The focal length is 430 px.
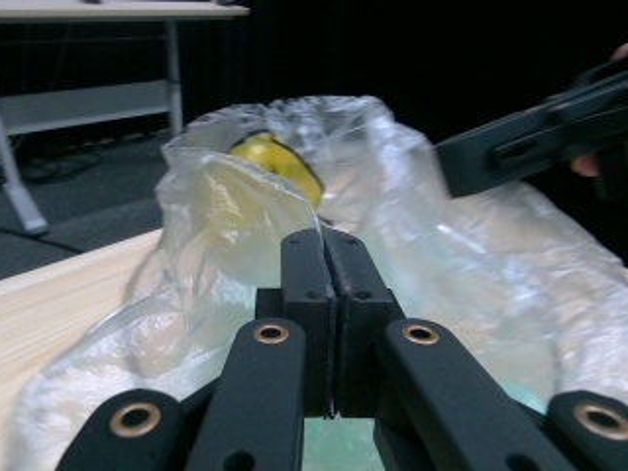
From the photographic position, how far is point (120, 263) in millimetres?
409

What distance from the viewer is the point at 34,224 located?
4.888 feet

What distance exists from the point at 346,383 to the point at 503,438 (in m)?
0.035

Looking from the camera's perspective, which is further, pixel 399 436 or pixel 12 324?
pixel 12 324

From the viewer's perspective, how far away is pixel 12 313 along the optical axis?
0.337m

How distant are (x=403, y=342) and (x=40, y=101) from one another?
2.013 meters

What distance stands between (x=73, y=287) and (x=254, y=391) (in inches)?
14.98

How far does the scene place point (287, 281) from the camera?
86 mm

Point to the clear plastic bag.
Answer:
(456, 265)

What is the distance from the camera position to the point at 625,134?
0.163m

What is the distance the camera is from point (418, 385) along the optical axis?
62mm

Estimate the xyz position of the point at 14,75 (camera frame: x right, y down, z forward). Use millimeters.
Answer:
(-1288, -690, 1726)

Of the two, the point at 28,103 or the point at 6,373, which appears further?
the point at 28,103

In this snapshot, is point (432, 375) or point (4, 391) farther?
point (4, 391)

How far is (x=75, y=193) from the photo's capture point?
5.892ft

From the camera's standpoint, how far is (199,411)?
6.2 cm

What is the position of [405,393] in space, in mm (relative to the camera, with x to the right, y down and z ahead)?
(14, 24, 65)

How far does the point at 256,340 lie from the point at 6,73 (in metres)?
2.202
